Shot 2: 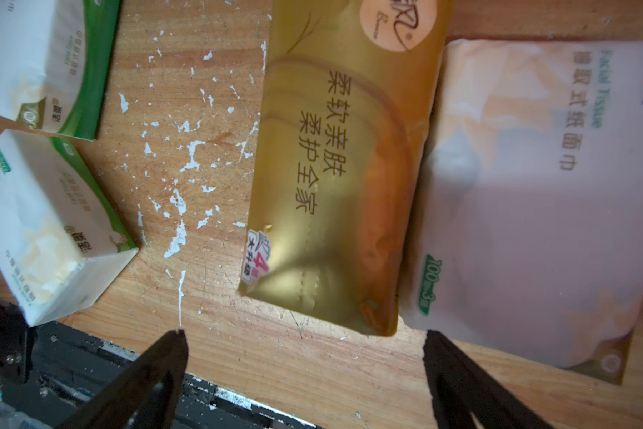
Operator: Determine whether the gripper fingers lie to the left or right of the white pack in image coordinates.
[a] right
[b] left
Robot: [b] left
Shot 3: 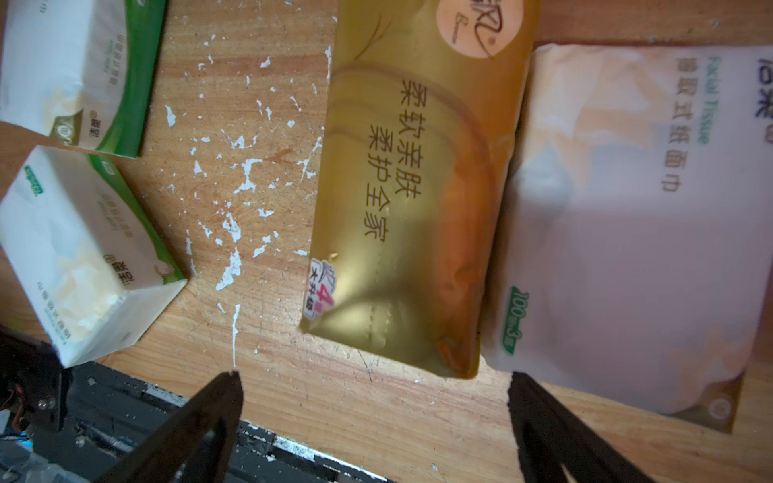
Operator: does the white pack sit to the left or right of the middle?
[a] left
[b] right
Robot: [b] right
